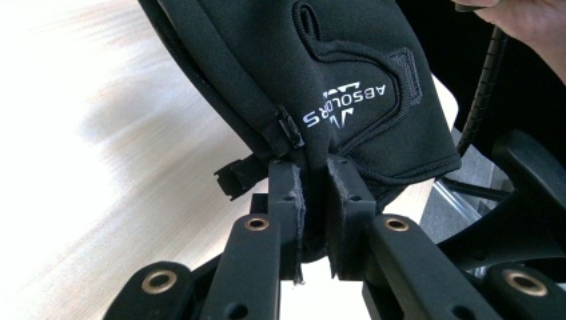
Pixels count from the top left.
Q1. Distance from pixel (240,252) to pixel (305,52) (centimeters)? Tell me briefly.
A1. 7.1 cm

Q2. Is pixel (88,194) more remote from the camera than pixel (305,52)? True or false?
A2. true

Q3. Camera-to-pixel (240,252) range (centimeters)? Tell me briefly.
A3. 6.1 cm.

Q4. How far does pixel (15,58) lie from the point of view of this shot (centimeters)? Tell me briefly.
A4. 17.7 cm from the camera.

Q5. Depth to pixel (54,286), please. Give it in centimeters. Tell me briefly.
A5. I'd say 14.1 cm.

Q6. Looking at this photo, what's the depth of pixel (426,156) (centimeters)? Tell me briefly.
A6. Pixel (426,156) sits about 14.4 cm away.

